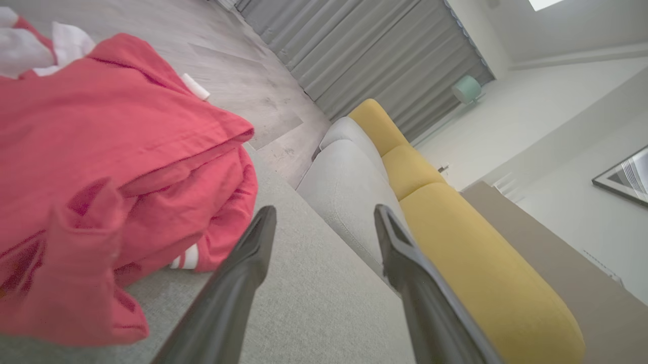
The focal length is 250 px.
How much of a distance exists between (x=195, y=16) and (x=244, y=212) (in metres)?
2.136

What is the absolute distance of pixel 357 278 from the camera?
1.294 feet

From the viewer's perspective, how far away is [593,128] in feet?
5.189

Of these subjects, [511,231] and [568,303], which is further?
[511,231]

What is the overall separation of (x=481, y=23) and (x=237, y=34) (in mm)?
2868

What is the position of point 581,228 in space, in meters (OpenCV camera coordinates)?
(1.406, 0.195, 1.283)

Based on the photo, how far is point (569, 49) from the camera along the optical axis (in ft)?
7.162

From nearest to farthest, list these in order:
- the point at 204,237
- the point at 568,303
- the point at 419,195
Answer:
1. the point at 204,237
2. the point at 568,303
3. the point at 419,195

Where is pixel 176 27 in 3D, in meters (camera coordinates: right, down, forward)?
(-0.836, -0.947, 1.362)

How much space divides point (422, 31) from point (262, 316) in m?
3.799

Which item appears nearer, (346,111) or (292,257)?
(292,257)

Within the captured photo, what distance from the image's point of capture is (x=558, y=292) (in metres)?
0.906

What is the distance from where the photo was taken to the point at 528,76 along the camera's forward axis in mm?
2550

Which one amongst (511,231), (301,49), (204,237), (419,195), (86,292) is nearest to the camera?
(86,292)

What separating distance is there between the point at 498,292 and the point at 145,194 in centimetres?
95.8

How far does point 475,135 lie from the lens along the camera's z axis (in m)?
2.364

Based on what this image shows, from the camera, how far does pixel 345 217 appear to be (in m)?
0.654

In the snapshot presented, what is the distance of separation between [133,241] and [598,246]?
181.0cm

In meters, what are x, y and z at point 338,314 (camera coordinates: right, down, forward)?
(0.018, 0.145, 0.293)

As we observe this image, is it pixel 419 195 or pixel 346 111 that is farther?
pixel 346 111

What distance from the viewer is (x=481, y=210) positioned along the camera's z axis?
156.6cm

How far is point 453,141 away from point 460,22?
1621 millimetres

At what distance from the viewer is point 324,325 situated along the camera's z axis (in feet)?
0.861
